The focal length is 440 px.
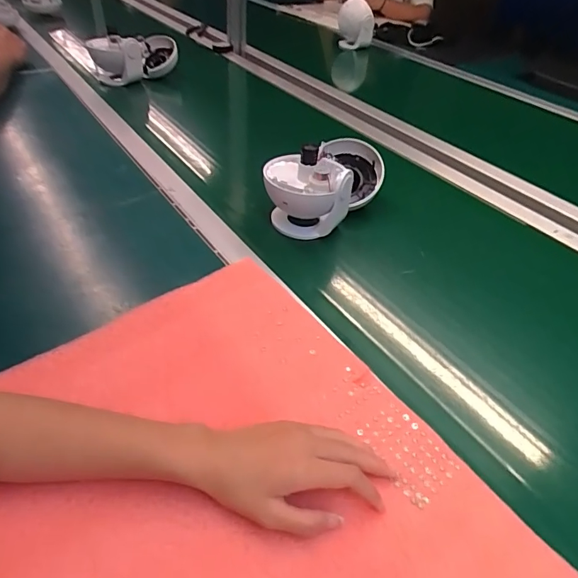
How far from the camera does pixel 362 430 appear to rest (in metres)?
0.39

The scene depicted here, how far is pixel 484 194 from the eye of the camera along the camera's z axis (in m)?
0.76

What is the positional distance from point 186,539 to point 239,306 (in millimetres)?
241

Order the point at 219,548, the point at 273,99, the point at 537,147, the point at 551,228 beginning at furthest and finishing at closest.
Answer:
the point at 537,147 > the point at 273,99 > the point at 551,228 > the point at 219,548

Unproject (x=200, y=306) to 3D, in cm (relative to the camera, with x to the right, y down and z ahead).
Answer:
(-9.9, 1.9, 49.8)

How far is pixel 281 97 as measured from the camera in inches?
41.40

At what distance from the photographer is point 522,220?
70.2 cm

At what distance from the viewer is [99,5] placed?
6.953ft

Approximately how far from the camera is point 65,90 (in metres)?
0.97

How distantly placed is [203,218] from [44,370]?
11.74 inches

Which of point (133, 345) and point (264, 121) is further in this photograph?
point (264, 121)

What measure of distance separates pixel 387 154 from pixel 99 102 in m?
0.60

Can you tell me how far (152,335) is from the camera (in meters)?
0.46

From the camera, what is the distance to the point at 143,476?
332 millimetres

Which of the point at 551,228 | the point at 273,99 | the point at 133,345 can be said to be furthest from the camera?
the point at 273,99

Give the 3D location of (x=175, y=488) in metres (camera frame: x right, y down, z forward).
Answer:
(-0.088, 0.155, 0.344)

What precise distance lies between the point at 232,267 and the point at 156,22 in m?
1.59

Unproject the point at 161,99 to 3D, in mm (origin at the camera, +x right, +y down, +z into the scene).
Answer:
(-303, -451, 1055)

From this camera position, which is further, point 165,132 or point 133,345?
point 165,132

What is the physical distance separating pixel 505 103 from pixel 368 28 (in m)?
0.52

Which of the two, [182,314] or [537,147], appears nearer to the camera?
[182,314]

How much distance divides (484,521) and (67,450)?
1.056 ft

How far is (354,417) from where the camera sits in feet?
1.33
